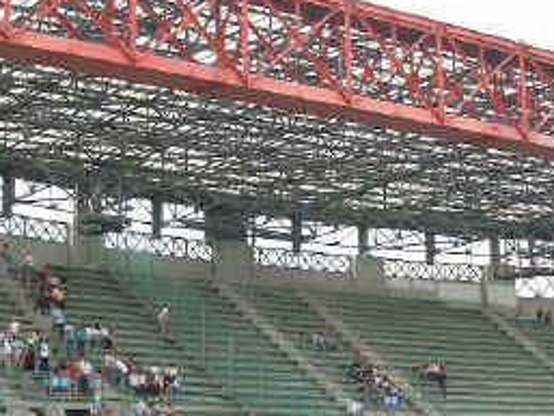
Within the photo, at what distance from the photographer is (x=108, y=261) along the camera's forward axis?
45055 mm

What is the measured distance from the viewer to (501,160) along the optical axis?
43.8 m

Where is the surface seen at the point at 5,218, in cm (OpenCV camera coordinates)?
(-812, 32, 4342)

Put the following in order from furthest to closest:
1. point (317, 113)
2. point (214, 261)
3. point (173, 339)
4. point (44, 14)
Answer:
point (214, 261) → point (173, 339) → point (317, 113) → point (44, 14)

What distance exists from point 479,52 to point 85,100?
9.84 m

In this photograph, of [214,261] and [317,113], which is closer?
[317,113]

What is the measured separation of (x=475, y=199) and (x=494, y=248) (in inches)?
330

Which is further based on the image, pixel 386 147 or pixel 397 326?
pixel 397 326

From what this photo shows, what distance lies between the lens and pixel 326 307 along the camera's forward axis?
163ft

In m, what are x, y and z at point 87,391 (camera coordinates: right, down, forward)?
(-4.59, 4.44, 35.15)

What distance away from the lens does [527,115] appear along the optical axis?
1478 inches

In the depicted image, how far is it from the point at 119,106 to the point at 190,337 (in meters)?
8.40

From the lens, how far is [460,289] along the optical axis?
57370 millimetres

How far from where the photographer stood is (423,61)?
3732 cm

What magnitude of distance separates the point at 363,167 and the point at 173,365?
8965 mm

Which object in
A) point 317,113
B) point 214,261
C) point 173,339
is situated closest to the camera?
point 317,113

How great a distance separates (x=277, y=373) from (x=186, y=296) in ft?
15.0

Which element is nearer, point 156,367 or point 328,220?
point 156,367

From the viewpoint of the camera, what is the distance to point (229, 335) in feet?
140

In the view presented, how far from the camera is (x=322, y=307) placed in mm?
49277

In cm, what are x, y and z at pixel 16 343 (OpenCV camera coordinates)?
(-647, 337, 3598)

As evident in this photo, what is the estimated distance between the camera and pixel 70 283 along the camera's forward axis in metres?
42.3

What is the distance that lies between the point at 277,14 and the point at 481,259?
28.5 metres
